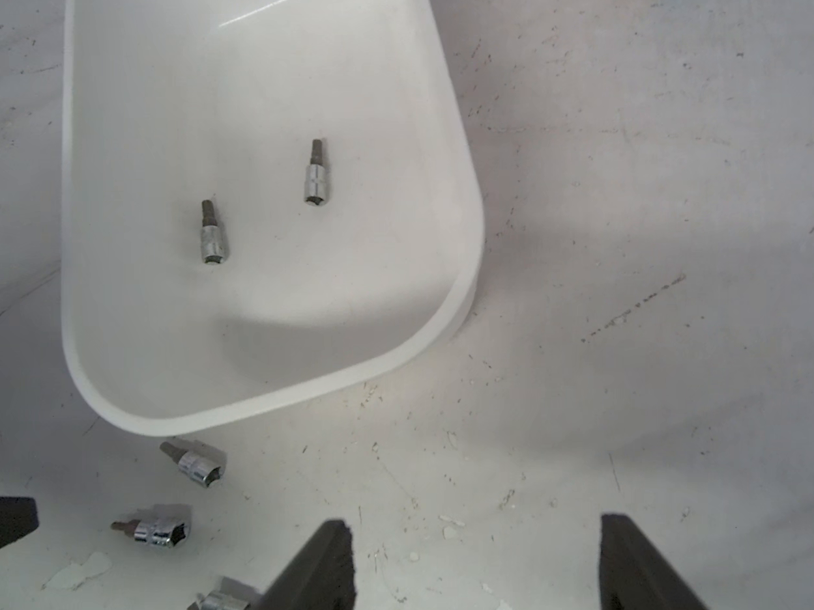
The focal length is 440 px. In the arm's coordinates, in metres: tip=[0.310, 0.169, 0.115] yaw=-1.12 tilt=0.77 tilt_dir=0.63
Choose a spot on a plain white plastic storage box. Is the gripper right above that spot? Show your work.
Plain white plastic storage box: at (254, 38)
Going straight down, the gripper lands at: (512, 487)
Error right in the image ~ -0.150 m
Error up in the image ~ 0.234 m
Image right, in the arm's axes = (cos(yaw), sin(yaw)) = (cos(-1.12), sin(-1.12)) = (0.436, -0.900)
Image up, in the arm's axes = (-sin(yaw), cos(yaw)) = (0.900, 0.436)
Move = error right * image right + error up * image up = -0.150 * (0.436, -0.900) + 0.234 * (0.900, 0.436) = (0.145, 0.237) m
Target = tip + move = (0.310, 0.169) + (0.145, 0.237) = (0.455, 0.406) m
Distance to move = sqrt(0.145**2 + 0.237**2) = 0.278 m
Lined up (within 0.02 m)? 0.278 >= 0.02, so no
